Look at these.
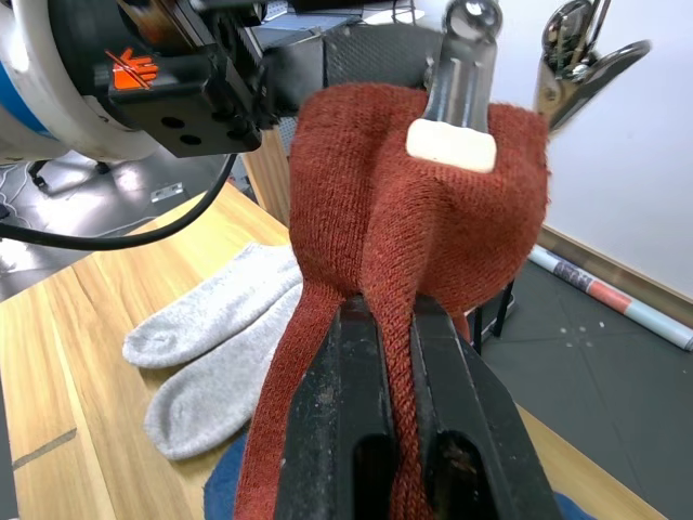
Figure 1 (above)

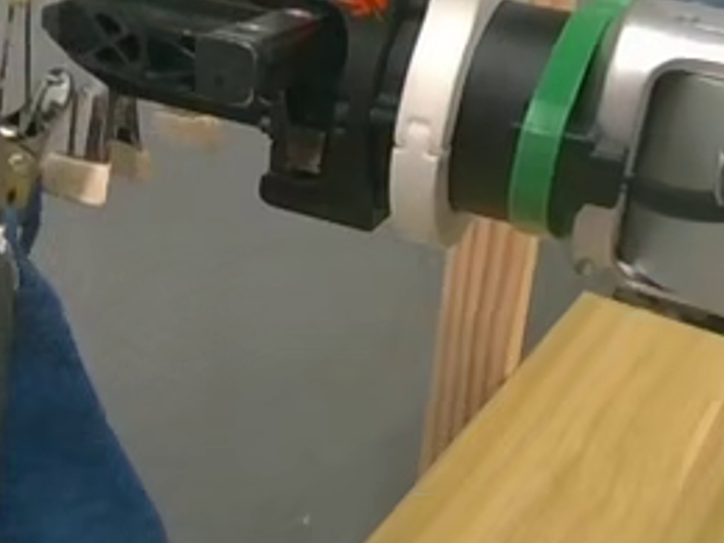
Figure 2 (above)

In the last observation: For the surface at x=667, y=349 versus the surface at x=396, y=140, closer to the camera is the surface at x=396, y=140.
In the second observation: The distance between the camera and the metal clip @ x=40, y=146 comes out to two hundred thirty-seven millimetres.
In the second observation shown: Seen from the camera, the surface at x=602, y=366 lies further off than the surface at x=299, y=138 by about three hundred sixty-four millimetres.
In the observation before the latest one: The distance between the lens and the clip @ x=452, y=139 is ninety-two millimetres.
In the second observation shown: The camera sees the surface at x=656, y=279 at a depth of two hundred thirty-six millimetres.
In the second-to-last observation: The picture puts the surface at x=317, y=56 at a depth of one hundred twenty-six millimetres.
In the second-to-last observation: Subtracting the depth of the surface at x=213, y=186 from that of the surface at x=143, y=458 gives ninety-six millimetres.
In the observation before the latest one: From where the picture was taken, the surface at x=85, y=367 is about three hundred eighty-one millimetres away.
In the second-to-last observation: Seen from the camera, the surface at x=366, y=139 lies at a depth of one hundred six millimetres.
